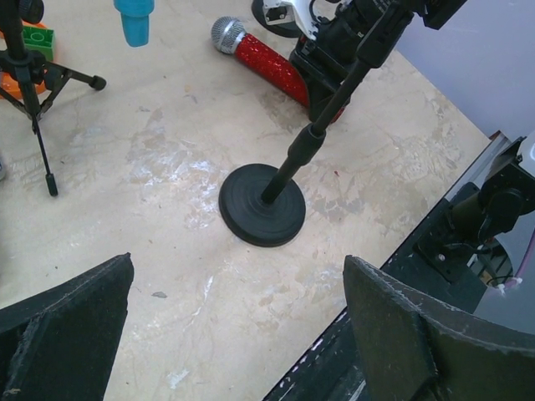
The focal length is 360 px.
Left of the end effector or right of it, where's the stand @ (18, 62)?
left

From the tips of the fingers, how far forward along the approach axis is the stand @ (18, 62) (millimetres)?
225 millimetres

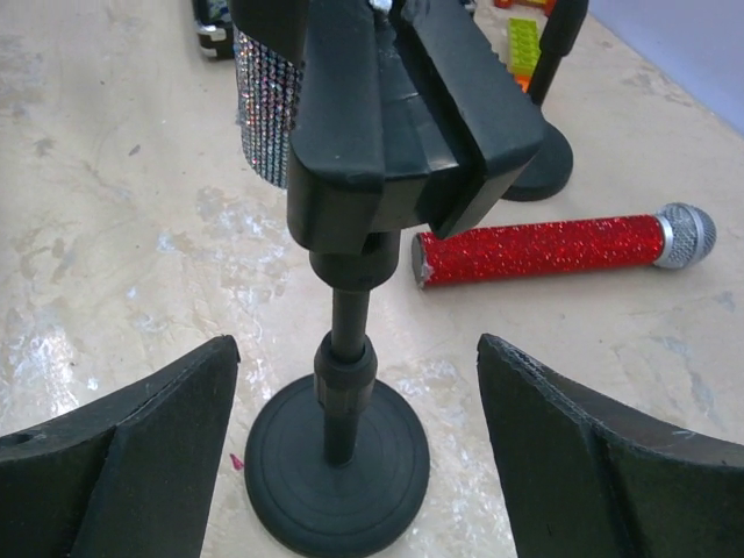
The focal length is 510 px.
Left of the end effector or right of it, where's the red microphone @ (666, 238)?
right

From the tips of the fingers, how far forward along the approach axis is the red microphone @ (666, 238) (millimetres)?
197 millimetres

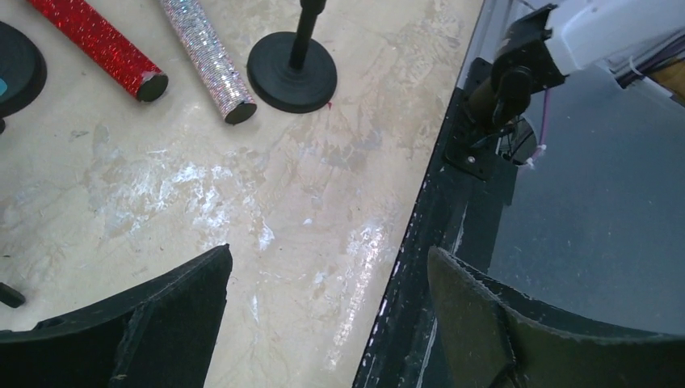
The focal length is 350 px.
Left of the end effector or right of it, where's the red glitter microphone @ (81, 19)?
left

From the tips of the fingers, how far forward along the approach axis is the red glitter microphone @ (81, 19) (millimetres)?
277 millimetres

